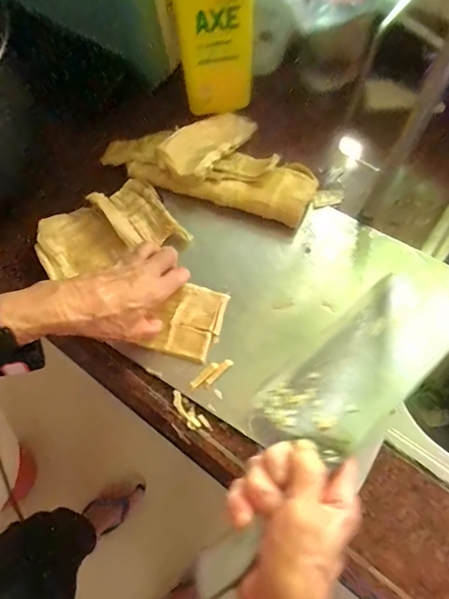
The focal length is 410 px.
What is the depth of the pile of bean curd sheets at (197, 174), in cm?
51.9
